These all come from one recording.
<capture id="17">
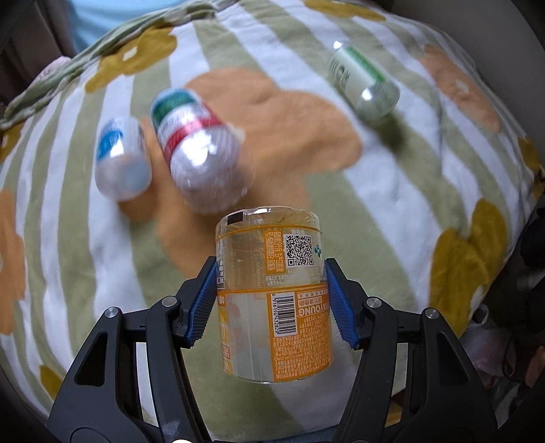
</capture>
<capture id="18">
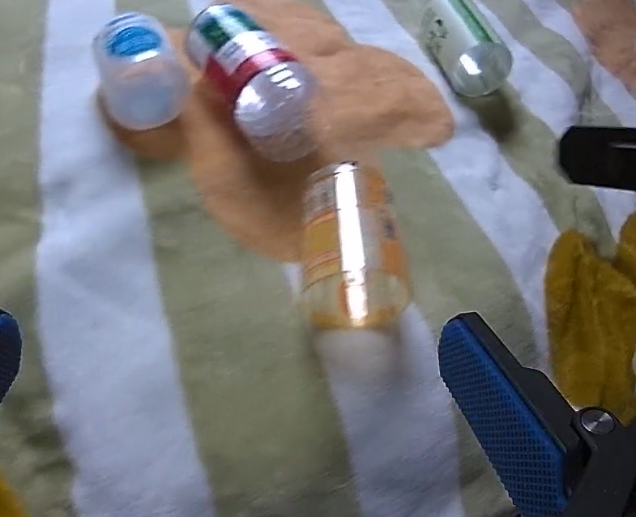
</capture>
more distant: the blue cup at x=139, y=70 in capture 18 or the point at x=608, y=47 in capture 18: the point at x=608, y=47 in capture 18
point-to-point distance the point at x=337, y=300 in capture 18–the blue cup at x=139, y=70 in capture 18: 7.5in
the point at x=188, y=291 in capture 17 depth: 3.2in
